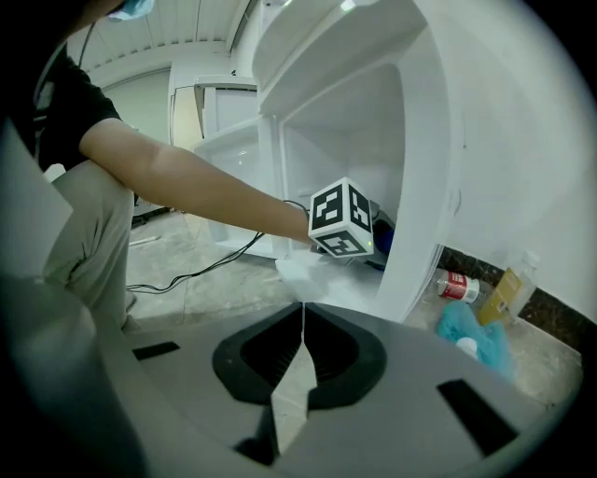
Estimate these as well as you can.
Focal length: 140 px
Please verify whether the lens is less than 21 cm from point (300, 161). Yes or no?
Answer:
no
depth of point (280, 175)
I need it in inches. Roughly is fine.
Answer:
11 in
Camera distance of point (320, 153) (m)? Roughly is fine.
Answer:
0.29 m
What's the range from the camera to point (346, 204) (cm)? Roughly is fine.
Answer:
15 cm
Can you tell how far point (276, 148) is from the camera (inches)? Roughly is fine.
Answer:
10 in
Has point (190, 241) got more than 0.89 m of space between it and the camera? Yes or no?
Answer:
no
